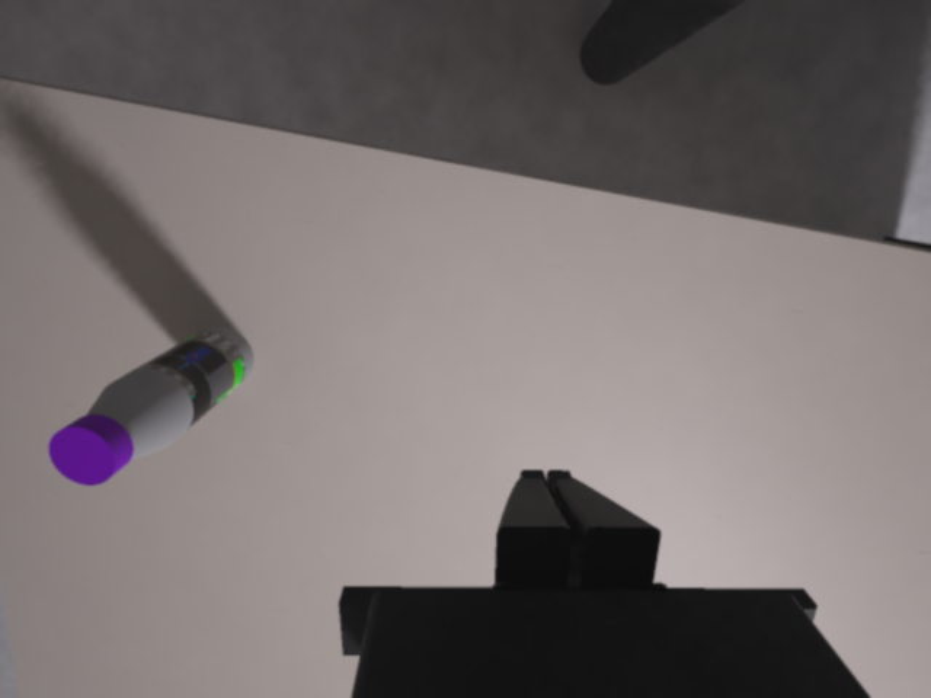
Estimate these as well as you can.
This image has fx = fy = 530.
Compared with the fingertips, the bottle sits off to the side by 7.1 inches to the left.
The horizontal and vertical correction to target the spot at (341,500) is 4.6 inches to the left and 5.6 inches down.
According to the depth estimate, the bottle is 10.3 inches from the camera.
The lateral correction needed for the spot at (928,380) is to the right.
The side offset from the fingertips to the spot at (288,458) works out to 6.1 inches to the left.
